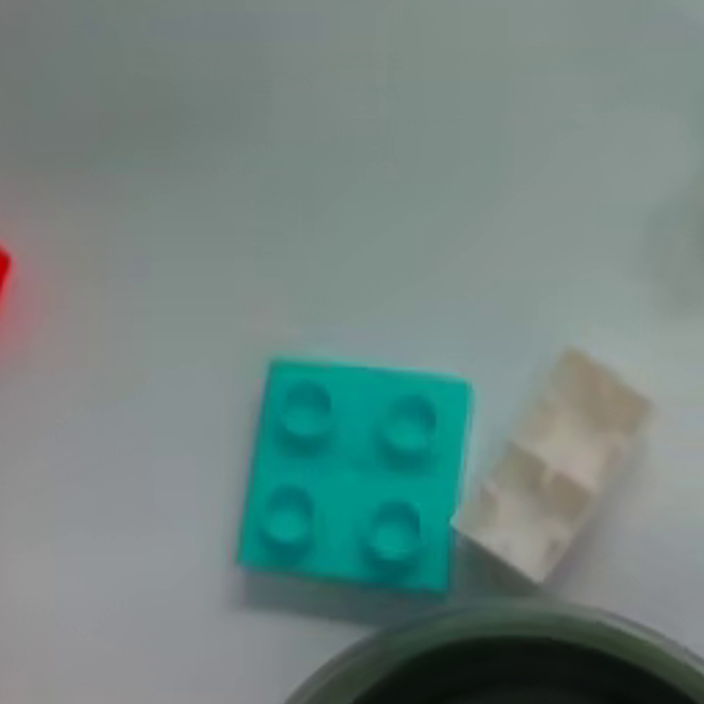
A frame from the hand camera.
To pick up the teal block seen at (352, 495), how wide is it across?
A: 0.7 cm
B: 3.0 cm
C: 1.1 cm
D: 1.8 cm
Answer: B
